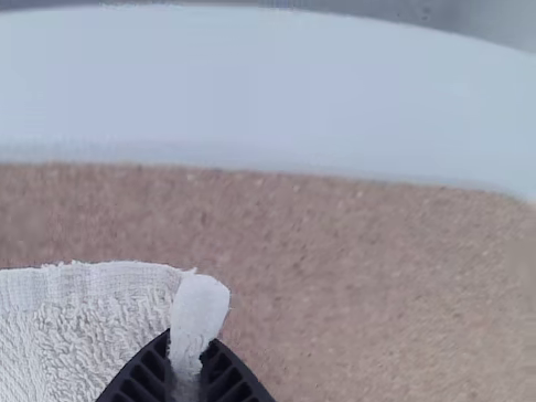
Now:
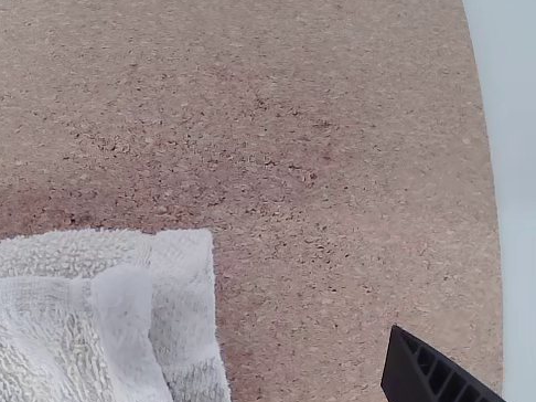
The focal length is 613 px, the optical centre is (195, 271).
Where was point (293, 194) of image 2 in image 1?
out of view
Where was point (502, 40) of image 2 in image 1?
out of view
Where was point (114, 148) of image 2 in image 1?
out of view
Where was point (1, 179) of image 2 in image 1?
out of view
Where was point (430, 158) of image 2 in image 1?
out of view
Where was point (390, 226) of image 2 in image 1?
out of view
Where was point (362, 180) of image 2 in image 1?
out of view
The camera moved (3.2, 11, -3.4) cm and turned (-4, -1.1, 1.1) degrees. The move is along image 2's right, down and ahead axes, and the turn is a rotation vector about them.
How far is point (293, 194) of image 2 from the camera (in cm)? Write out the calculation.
Match in image 1: out of view, so can't triangulate
Depth ≈ 17.2 cm
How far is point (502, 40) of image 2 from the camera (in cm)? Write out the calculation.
Match in image 1: out of view, so can't triangulate
Depth ≈ 18.1 cm
